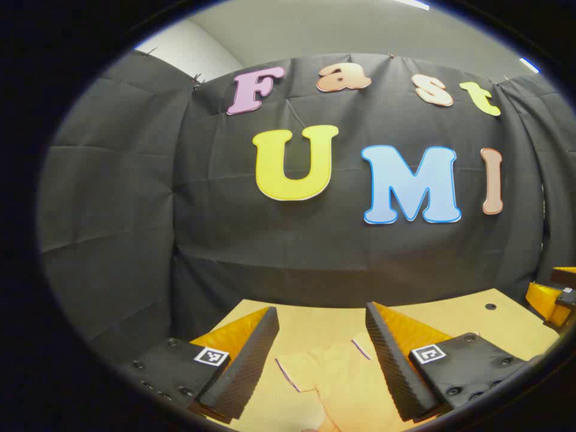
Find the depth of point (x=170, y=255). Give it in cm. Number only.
78.6
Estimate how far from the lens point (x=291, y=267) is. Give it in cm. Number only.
65.5
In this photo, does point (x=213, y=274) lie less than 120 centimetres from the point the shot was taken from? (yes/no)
yes
